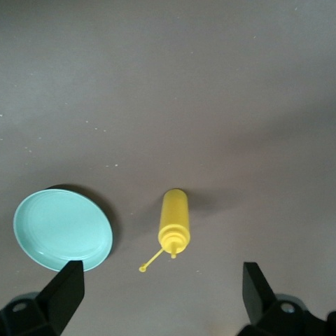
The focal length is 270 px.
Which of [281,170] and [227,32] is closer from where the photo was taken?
[227,32]

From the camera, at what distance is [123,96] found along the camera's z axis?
0.48 meters

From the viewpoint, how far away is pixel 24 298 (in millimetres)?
113

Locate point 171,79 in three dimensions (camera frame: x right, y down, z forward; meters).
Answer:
(0.007, -0.151, 0.463)

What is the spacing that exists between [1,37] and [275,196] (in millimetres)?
561

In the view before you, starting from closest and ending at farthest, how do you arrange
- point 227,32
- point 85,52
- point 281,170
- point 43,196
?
point 227,32
point 85,52
point 281,170
point 43,196

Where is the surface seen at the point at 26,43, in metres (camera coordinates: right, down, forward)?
(-0.236, -0.209, 0.465)

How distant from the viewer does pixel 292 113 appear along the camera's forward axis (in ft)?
1.52

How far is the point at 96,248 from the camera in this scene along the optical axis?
1.927 ft

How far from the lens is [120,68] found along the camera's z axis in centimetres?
46.5

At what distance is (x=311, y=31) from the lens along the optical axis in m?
0.42

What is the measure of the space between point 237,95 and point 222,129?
65mm

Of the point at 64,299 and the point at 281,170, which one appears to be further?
the point at 281,170

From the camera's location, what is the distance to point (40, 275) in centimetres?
63.8

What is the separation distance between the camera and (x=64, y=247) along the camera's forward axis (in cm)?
59.8

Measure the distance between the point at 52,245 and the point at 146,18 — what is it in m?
0.49

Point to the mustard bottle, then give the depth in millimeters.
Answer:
(173, 223), 413 millimeters

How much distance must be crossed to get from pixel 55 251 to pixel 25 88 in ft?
1.12
